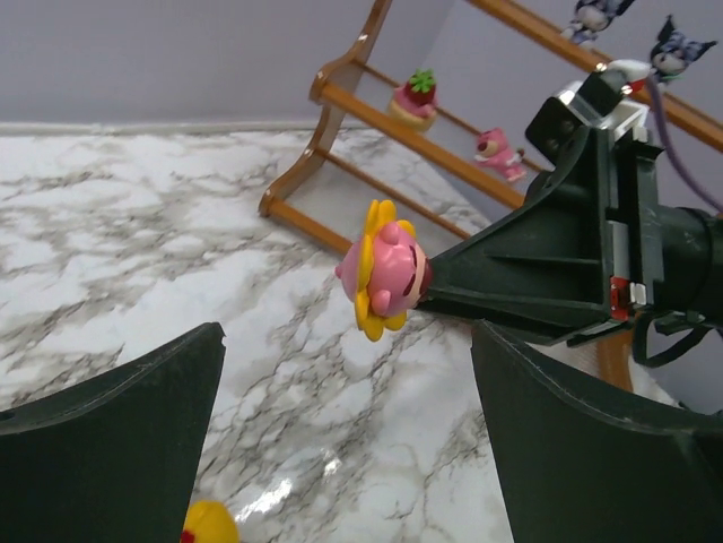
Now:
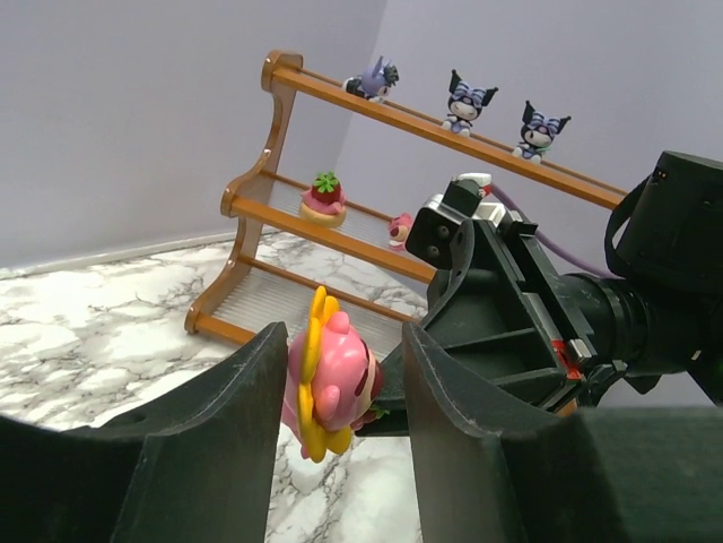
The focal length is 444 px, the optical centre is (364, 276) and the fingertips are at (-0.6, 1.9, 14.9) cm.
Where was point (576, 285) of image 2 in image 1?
[682, 223]
